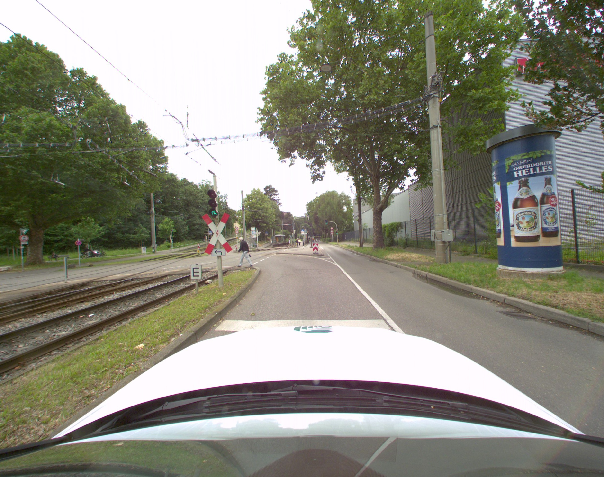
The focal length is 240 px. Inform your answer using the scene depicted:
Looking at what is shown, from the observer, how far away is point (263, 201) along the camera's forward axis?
199 ft

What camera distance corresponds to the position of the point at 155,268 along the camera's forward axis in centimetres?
1756

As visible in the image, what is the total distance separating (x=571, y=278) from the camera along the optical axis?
226 inches

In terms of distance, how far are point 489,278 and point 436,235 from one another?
13.4 ft

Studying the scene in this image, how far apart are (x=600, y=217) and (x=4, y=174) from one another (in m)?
43.5

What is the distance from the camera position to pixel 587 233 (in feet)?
43.7

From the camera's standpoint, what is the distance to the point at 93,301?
7.91m

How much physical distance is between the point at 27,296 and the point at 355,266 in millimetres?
13527

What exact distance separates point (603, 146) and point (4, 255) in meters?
62.0

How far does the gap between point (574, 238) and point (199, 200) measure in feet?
242

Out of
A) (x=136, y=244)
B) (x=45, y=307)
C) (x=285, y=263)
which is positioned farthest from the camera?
(x=136, y=244)

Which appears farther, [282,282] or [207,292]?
[282,282]

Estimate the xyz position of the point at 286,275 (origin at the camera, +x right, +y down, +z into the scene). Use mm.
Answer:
(-632, 1518, 9899)

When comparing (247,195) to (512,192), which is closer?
(512,192)

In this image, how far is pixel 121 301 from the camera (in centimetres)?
742

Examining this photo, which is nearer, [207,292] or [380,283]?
[207,292]

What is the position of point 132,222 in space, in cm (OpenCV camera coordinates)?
(-3800, -362, 5427)

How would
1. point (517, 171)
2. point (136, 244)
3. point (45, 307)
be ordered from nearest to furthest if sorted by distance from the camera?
point (517, 171) < point (45, 307) < point (136, 244)

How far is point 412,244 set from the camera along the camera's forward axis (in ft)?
72.4

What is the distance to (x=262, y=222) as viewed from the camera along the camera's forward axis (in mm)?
59429

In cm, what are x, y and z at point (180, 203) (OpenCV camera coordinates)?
(-3095, -880, 6111)

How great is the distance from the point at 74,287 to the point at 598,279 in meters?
18.3

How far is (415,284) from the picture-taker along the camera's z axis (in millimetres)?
7643
